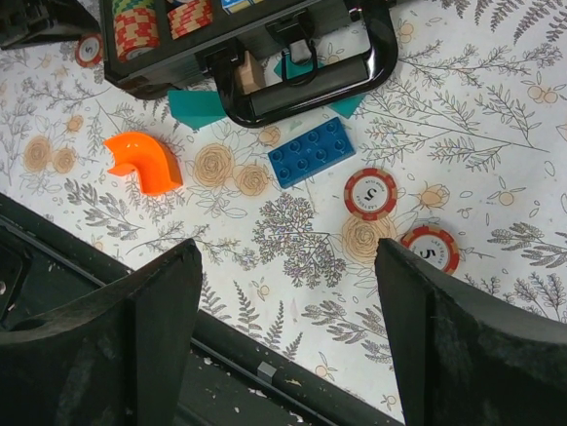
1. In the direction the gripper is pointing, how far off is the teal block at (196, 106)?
About 20.7cm, forward only.
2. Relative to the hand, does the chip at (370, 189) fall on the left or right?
Right.
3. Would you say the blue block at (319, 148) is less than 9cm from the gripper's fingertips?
No.
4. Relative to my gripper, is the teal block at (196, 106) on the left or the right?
left
